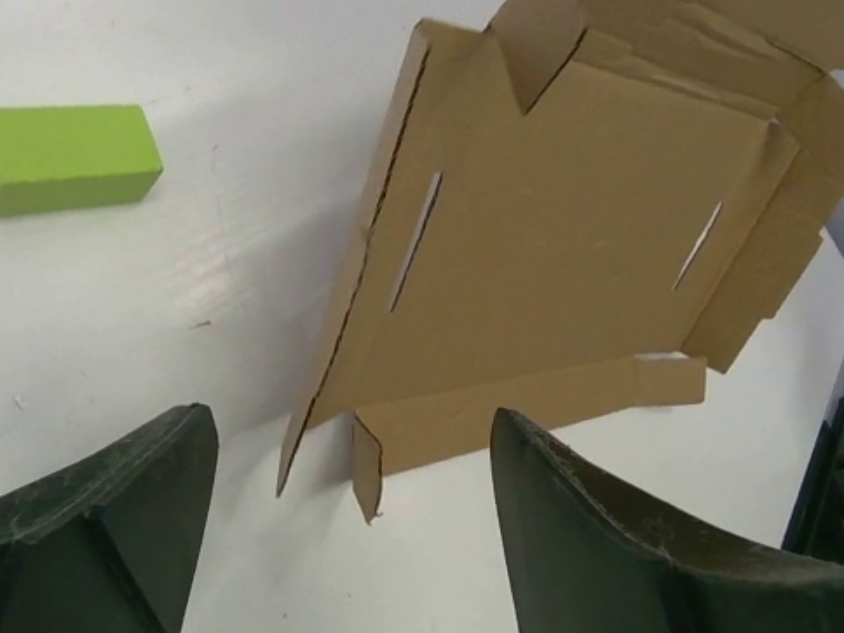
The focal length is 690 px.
If the arm reached for the image centre instead of the cardboard at <611, 175>, which way would it be off from the cardboard at <611, 175>, right or left?

left

Should a rope on the small yellow-green block at <37, 157> be pulled rightwards to centre it in the frame?

yes

